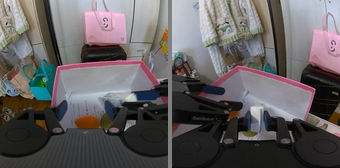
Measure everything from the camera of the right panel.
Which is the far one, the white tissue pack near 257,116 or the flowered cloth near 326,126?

The flowered cloth

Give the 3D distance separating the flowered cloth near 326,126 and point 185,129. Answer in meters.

About 0.354 meters

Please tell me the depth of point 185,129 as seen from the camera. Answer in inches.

About 6.5 inches

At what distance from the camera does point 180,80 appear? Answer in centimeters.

About 13.9 centimeters

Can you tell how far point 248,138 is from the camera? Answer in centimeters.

About 20.1 centimeters

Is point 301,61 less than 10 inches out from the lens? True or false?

False

